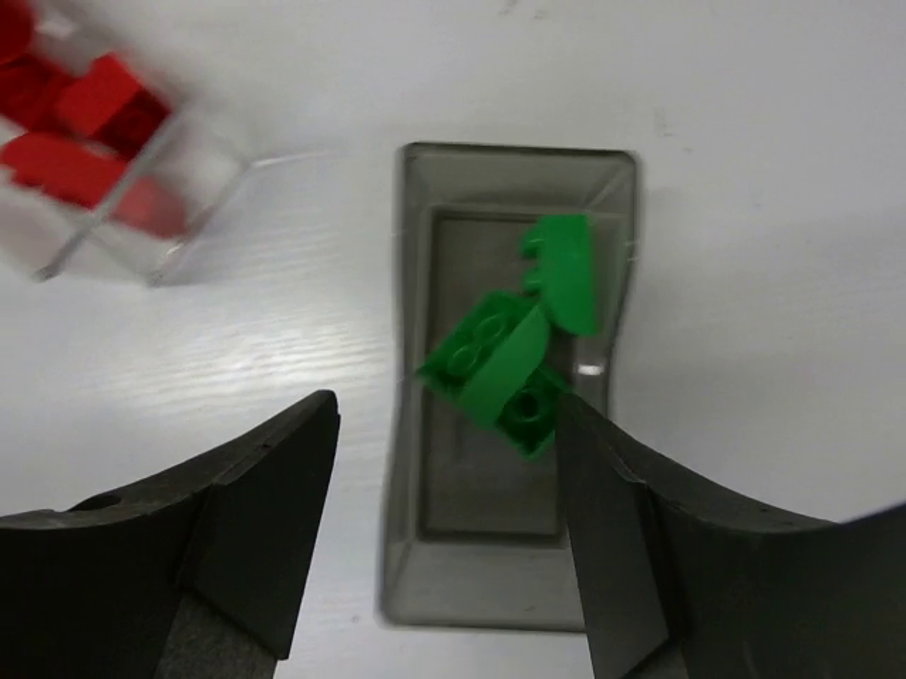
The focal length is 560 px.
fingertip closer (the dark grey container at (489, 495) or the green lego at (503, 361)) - the green lego
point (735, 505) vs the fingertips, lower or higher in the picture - lower
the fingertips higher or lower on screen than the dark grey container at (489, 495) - higher
